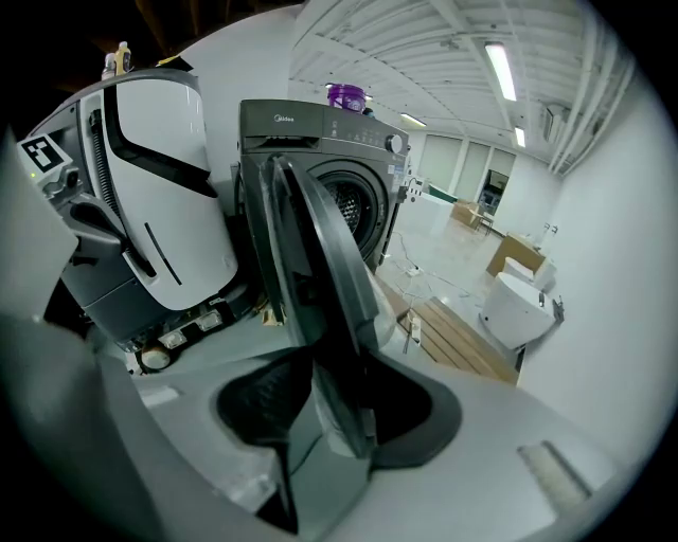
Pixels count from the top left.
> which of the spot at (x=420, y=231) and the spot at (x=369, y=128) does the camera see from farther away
spot at (x=420, y=231)
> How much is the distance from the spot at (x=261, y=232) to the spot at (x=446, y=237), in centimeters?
323.3
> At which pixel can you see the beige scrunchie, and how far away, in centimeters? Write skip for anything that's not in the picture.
skip
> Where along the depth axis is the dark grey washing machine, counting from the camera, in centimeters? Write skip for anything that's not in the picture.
34.5
